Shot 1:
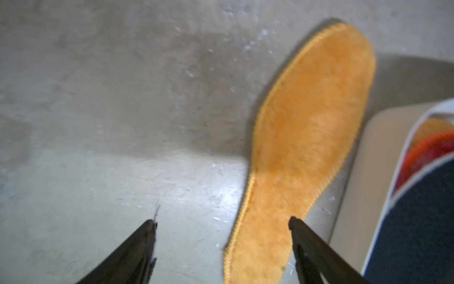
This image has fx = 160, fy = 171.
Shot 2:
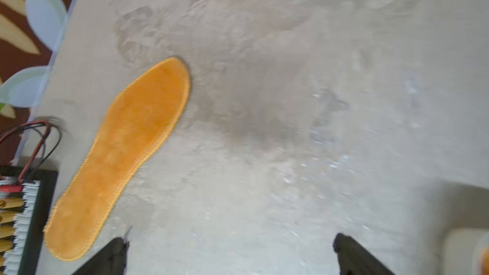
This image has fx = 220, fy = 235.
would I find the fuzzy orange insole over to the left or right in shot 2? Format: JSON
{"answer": "left"}
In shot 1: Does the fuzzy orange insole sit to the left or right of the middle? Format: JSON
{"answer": "right"}
